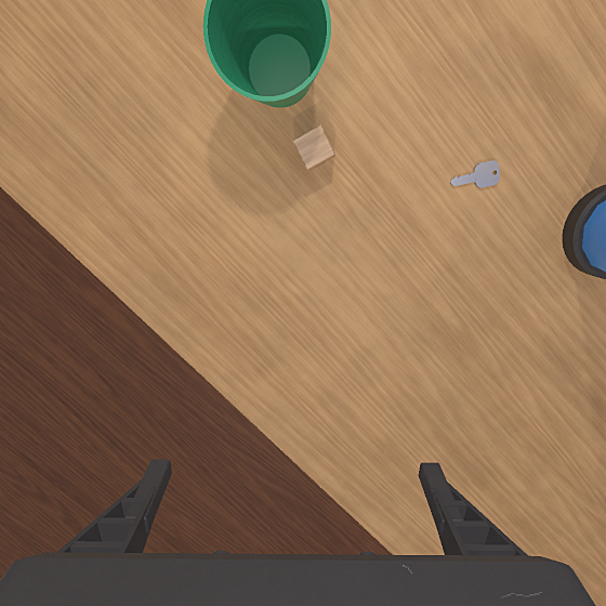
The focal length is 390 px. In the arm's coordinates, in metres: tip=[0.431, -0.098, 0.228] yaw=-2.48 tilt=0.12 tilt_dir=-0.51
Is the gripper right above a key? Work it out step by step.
Key: at (479, 175)
Spot straight below the gripper: (310, 289)
Gap right in the image ~ 0.155 m
Gap up in the image ~ 0.116 m
Image right, in the arm's axes = (cos(yaw), sin(yaw)) = (cos(-2.48), sin(-2.48)) = (-0.789, -0.614)
Image up, in the arm's axes = (-sin(yaw), cos(yaw)) = (0.614, -0.789)
Move = gap right * image right + gap up * image up = 0.155 * (-0.789, -0.614) + 0.116 * (0.614, -0.789) = (-0.051, -0.187) m
Goal = tip + move = (0.431, -0.098) + (-0.051, -0.187) = (0.380, -0.285) m
Distance to move = sqrt((-0.051)**2 + (-0.187)**2) = 0.194 m
Lined up (within 0.02 m)? 0.194 >= 0.02, so no
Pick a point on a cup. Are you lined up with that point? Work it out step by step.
Cup: at (267, 45)
Spot straight below the gripper: (310, 289)
Gap right in the image ~ -0.044 m
Gap up in the image ~ 0.219 m
Image right, in the arm's axes = (cos(yaw), sin(yaw)) = (cos(-2.48), sin(-2.48)) = (-0.789, -0.614)
Image up, in the arm's axes = (-sin(yaw), cos(yaw)) = (0.614, -0.789)
Move = gap right * image right + gap up * image up = -0.044 * (-0.789, -0.614) + 0.219 * (0.614, -0.789) = (0.169, -0.146) m
Goal = tip + move = (0.431, -0.098) + (0.169, -0.146) = (0.600, -0.244) m
Distance to move = sqrt(0.169**2 + (-0.146)**2) = 0.223 m
Lined up (within 0.02 m)? 0.223 >= 0.02, so no
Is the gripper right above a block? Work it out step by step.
Block: at (314, 147)
Spot straight below the gripper: (310, 289)
Gap right in the image ~ 0.000 m
Gap up in the image ~ 0.135 m
Image right, in the arm's axes = (cos(yaw), sin(yaw)) = (cos(-2.48), sin(-2.48)) = (-0.789, -0.614)
Image up, in the arm's axes = (-sin(yaw), cos(yaw)) = (0.614, -0.789)
Move = gap right * image right + gap up * image up = 0.000 * (-0.789, -0.614) + 0.135 * (0.614, -0.789) = (0.083, -0.107) m
Goal = tip + move = (0.431, -0.098) + (0.083, -0.107) = (0.514, -0.205) m
Distance to move = sqrt(0.083**2 + (-0.107)**2) = 0.135 m
Lined up (within 0.02 m)? 0.135 >= 0.02, so no
